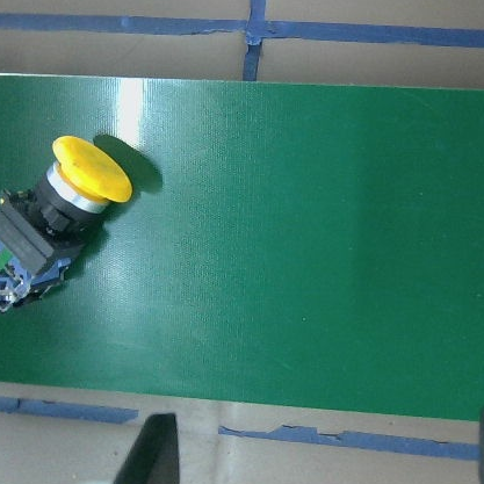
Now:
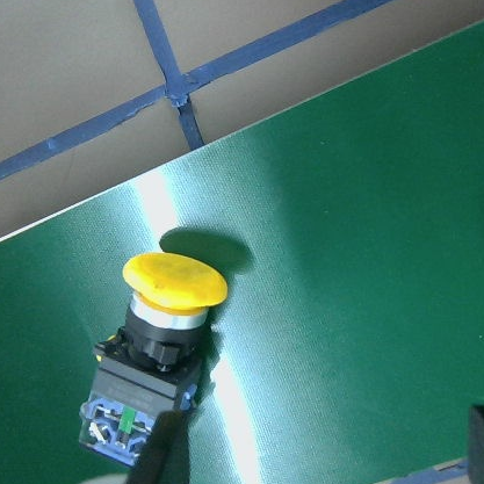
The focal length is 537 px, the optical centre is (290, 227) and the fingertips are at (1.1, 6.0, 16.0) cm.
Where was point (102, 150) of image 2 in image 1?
[166, 48]
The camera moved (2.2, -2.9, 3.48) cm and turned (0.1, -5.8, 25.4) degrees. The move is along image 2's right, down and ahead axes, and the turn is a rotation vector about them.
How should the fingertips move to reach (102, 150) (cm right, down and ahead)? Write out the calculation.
Match in image 1: (166, 48)
Lens distortion: small
With the camera's turn undone = (166, 48) rotated by (-0.1, 5.8, -25.4) degrees = (158, 110)
Disparity in x = 158 - 102 = 56 px
Pixels from centre = 158 - 290 = -132 px
Depth = (focal length * move right - pixels from centre * move ahead) / disparity = (537 * 2.2 - (-132) * 3.48) / 56 = (1181.4 - (-459.36)) / 56 = 1640.76 / 56 = 29.3 cm
Right of the camera = (x - centre x) * depth / focal length = (102 - 290) * 29.3 / 537 = -10.3 cm
Down from the camera = (y - centre y) * depth / focal length = (150 - 227) * 29.3 / 537 = -4.2 cm
Offset = (right, down, depth) - fingertips = (-10.3, -4.2, 29.3) - (1.1, 6.0, 16.0) = (-11.4, -10.2, 13.3) cm
If I closed now, would that point be between the fingertips? no
